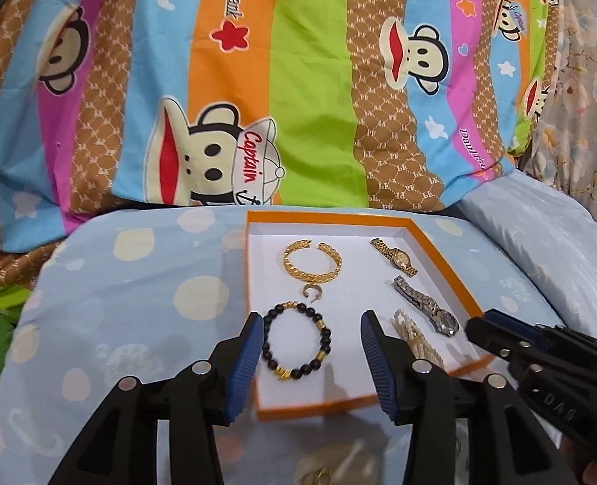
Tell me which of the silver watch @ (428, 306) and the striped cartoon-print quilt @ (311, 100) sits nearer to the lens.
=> the silver watch
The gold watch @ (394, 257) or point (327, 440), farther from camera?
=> the gold watch @ (394, 257)
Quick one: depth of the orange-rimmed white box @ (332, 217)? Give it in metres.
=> 0.300 metres
